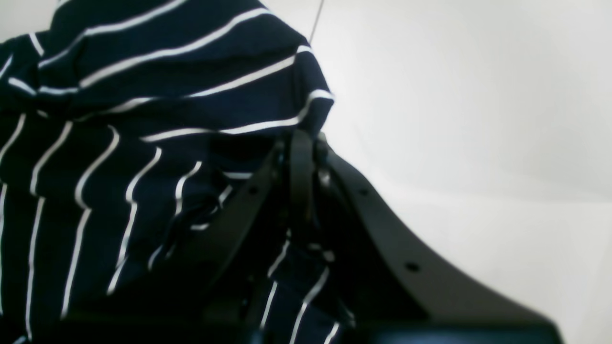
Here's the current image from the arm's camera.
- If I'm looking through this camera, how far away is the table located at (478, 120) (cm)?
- around 20.3 cm
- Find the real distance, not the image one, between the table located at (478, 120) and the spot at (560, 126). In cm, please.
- around 8.2 cm
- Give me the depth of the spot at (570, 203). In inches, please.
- around 9.2 in
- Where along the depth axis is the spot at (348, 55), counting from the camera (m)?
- around 0.178 m
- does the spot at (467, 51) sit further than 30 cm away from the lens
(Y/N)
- N
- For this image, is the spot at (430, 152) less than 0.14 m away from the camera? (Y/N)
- N
